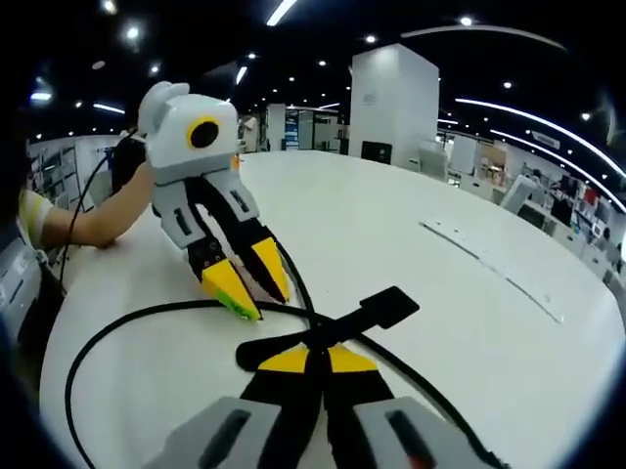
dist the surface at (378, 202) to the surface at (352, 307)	11.8 in.
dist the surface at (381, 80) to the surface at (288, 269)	123.0 in.
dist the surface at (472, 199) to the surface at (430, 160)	69.3 in.
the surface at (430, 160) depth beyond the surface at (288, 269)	68.0 in.
